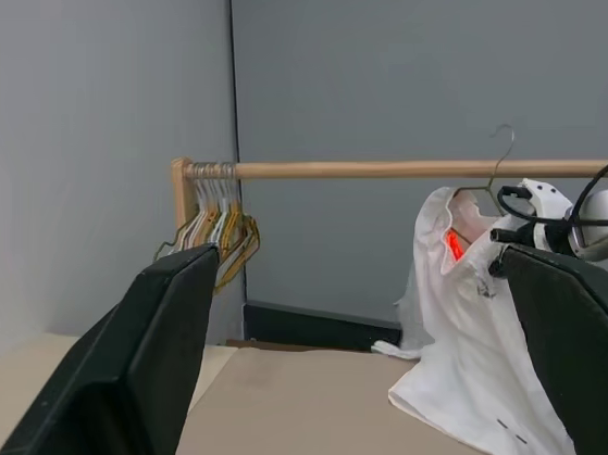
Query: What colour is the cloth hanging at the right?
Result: White
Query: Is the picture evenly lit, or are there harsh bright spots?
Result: The lighting is soft and fairly even, with no harsh bright spots.
Query: Camera-to-point at [506, 263] range?
Result: 10.6 cm
Query: the depth at the point at [114, 321]?
Result: 6.9 cm
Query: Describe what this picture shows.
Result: Between two dark gripper fingers, a horizontal rod holds a bunch of hangers on the left and a garment on a hanger on the right, with part of another robot arm beside the garment.
Query: Estimate how far from the lens the point at [170, 264] is.
Result: 8.6 cm
Query: Is the wooden rail @ [406, 169] or is the point at [588, 333] the farther one from the camera?
Result: the wooden rail @ [406, 169]
